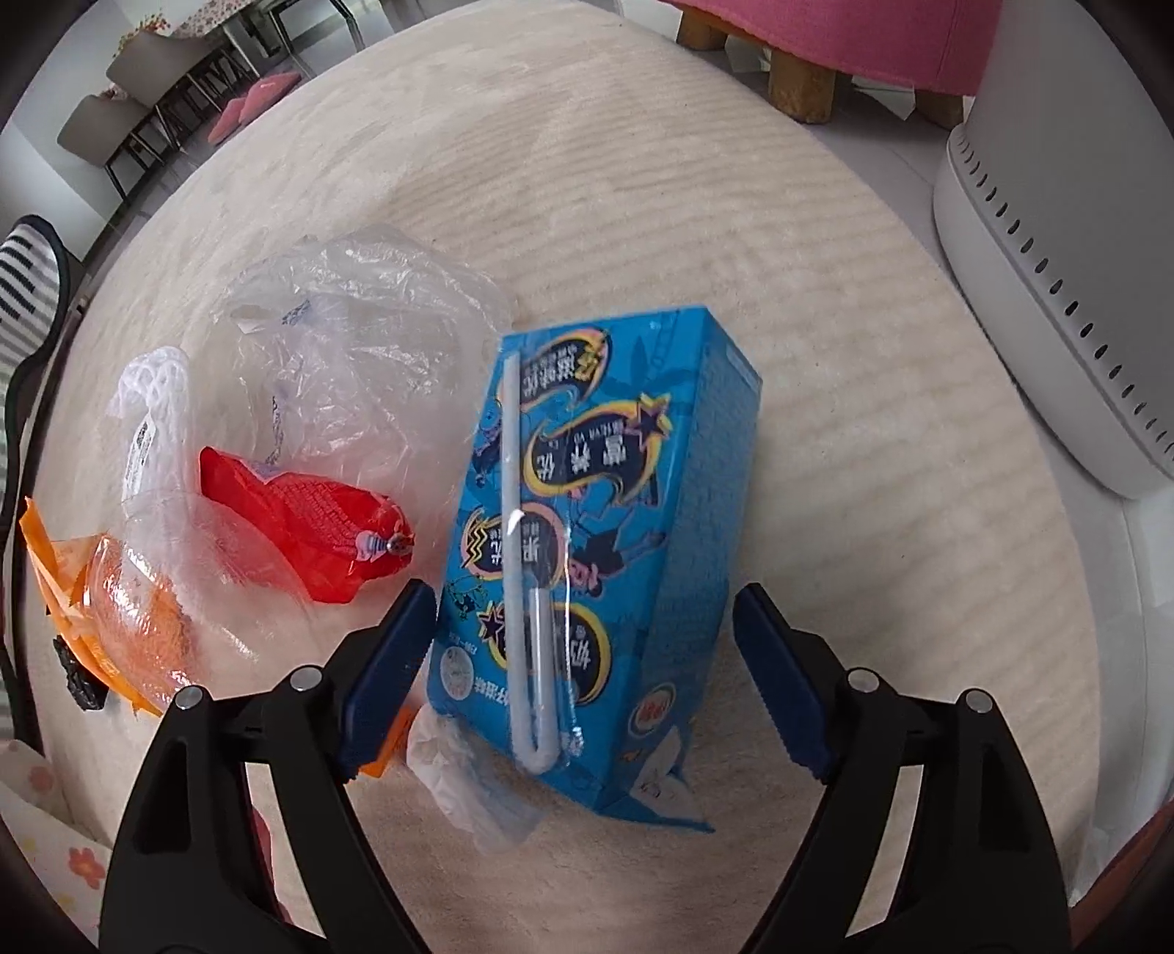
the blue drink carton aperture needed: 80 mm
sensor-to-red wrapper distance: 140 mm
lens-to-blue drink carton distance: 104 mm
